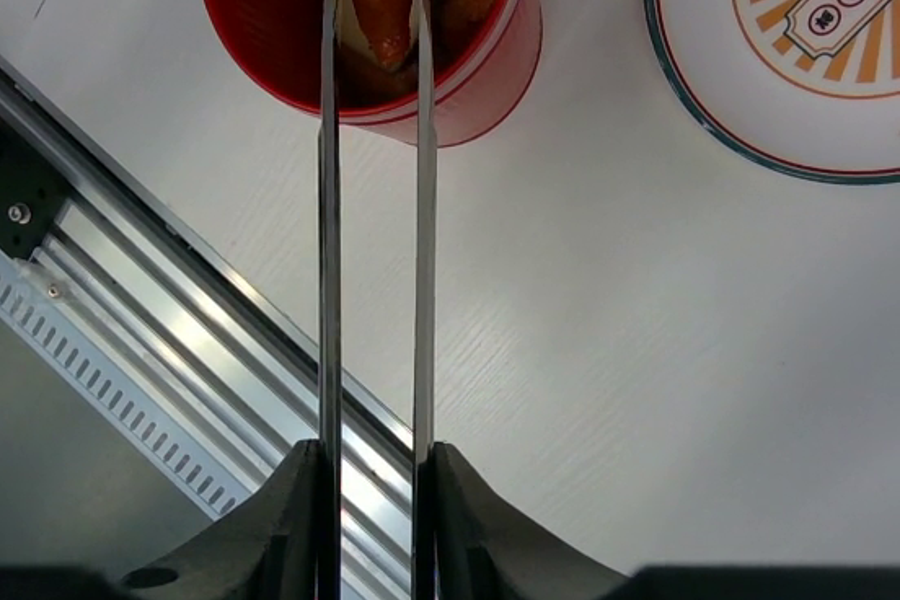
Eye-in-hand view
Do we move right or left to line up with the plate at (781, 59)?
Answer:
Right
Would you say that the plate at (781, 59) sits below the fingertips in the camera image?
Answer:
No
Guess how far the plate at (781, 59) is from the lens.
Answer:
0.291m
